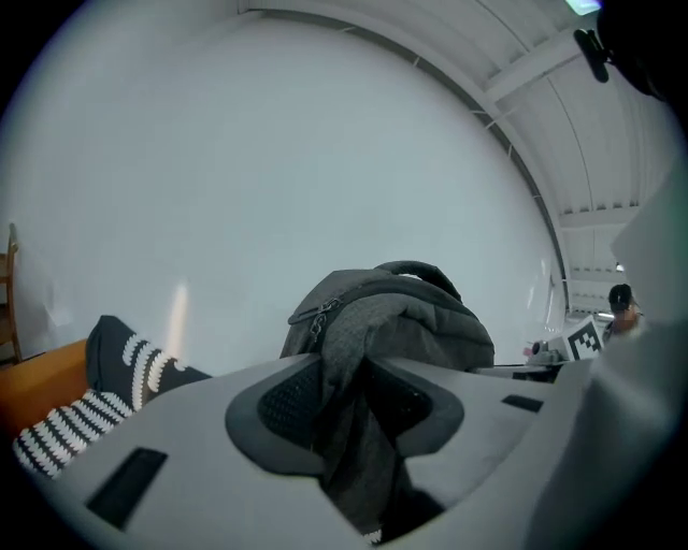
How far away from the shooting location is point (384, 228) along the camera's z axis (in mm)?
546

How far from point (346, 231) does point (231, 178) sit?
1.327ft

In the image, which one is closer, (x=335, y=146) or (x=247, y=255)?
(x=247, y=255)

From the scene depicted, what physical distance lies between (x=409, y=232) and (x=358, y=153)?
1.156ft

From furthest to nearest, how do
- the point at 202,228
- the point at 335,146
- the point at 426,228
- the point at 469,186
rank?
the point at 469,186 > the point at 426,228 > the point at 335,146 > the point at 202,228

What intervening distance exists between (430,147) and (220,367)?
1.24 m

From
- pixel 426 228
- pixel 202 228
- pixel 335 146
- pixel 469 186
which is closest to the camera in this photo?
pixel 202 228

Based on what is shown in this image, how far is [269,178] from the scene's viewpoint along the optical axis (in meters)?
0.43

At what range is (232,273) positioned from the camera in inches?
16.37

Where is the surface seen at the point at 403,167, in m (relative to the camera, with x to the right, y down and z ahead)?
(0.244, -0.441, 0.571)

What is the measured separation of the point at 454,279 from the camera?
2.134 ft

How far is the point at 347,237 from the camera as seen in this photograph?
0.51 m

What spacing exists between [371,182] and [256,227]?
0.41 metres

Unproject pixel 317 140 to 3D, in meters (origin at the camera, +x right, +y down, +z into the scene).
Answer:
(-0.092, -0.475, 0.472)

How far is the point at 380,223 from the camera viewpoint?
0.54m

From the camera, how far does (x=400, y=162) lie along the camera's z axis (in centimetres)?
56.6

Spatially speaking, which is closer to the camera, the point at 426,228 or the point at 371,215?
the point at 371,215

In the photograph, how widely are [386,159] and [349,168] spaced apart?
17.1 cm

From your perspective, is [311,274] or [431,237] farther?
[431,237]

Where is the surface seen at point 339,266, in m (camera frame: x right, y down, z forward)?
(-0.015, -0.024, 0.502)

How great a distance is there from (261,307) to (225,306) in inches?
4.40

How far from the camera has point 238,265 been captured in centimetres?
42.0

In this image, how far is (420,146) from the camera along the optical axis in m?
0.60
